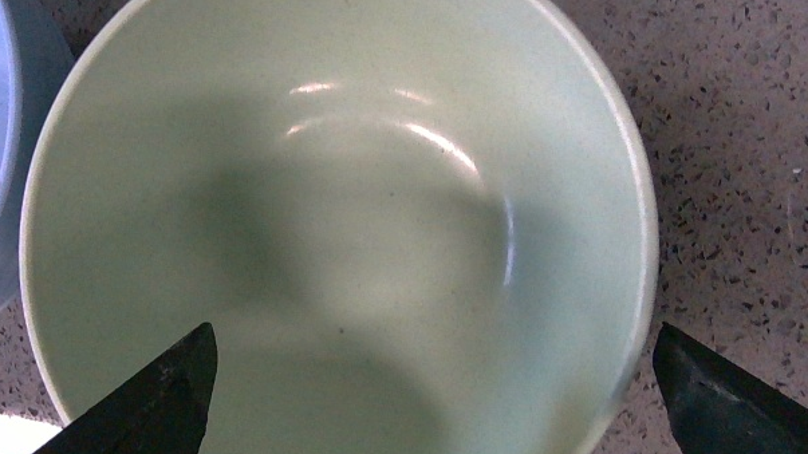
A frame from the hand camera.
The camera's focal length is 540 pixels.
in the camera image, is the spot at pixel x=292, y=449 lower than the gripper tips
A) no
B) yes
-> B
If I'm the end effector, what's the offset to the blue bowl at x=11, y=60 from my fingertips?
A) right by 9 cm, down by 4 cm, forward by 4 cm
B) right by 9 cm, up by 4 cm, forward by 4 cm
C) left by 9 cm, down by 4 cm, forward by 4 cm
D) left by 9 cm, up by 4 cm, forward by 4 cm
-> D
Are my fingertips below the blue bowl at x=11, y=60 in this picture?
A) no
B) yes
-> B
